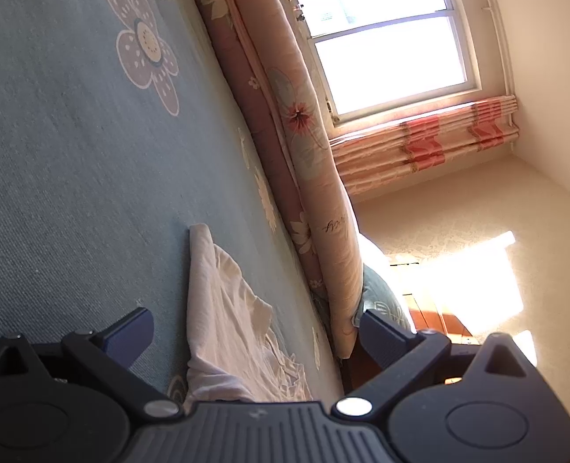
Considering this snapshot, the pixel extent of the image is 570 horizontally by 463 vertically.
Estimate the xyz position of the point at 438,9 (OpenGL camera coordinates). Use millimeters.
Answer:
(1308, 1806, -2030)

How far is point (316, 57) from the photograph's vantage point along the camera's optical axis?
2.181m

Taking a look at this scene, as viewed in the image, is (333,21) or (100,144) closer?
(100,144)

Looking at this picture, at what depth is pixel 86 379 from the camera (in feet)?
0.222

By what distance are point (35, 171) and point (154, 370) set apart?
0.122 meters

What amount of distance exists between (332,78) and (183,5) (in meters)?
2.055

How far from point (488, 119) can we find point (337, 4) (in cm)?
154.0

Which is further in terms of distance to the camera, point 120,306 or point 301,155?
point 301,155

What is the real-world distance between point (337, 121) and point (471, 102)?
1.150 metres

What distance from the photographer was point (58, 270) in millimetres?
117

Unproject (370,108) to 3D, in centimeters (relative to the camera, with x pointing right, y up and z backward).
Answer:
(70.0, 98.1, -245.8)

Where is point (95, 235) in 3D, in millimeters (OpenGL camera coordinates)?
(-97, -2, -149)

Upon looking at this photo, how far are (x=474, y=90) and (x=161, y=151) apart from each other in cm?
293.4

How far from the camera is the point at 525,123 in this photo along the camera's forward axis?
2.202 m

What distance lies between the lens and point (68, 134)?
14.3cm

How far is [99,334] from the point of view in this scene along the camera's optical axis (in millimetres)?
95

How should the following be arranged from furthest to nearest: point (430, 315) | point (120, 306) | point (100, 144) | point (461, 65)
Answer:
point (461, 65)
point (430, 315)
point (100, 144)
point (120, 306)

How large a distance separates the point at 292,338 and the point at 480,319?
1366 mm

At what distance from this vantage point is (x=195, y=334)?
19.9cm

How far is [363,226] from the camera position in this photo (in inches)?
97.39

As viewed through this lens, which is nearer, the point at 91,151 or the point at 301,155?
the point at 91,151

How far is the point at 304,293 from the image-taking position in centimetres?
88.6

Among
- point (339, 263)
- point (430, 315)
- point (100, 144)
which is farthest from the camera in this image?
point (430, 315)
